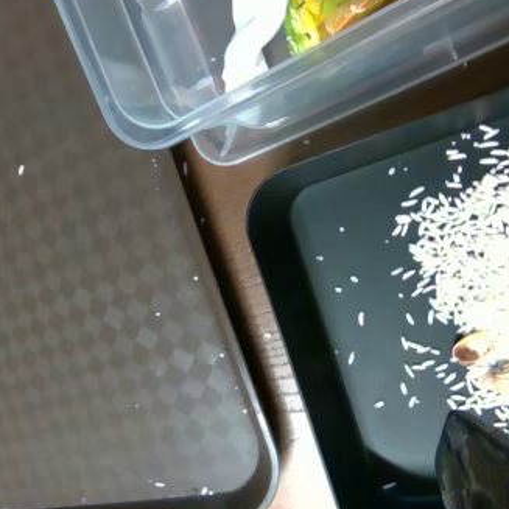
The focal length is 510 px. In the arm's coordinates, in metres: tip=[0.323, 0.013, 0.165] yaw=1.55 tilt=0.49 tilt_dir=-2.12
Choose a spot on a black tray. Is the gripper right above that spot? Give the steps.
Black tray: at (343, 349)
Spot straight below the gripper: (329, 282)
Gap right in the image ≈ 0.009 m
Gap up in the image ≈ -0.034 m
Image right, in the arm's axes = (cos(yaw), sin(yaw)) = (cos(1.55), sin(1.55)) = (0.021, 1.000)
Image up, in the arm's axes = (-sin(yaw), cos(yaw)) = (-1.000, 0.021)
Move = gap right * image right + gap up * image up = 0.009 * (0.021, 1.000) + (-0.034) * (-1.000, 0.021) = (0.034, 0.008) m
Target = tip + move = (0.323, 0.013) + (0.034, 0.008) = (0.357, 0.021) m
Distance to move = sqrt(0.034^2 + 0.008^2) = 0.035 m
Lined up (within 0.02 m)? 0.035 >= 0.02, so no
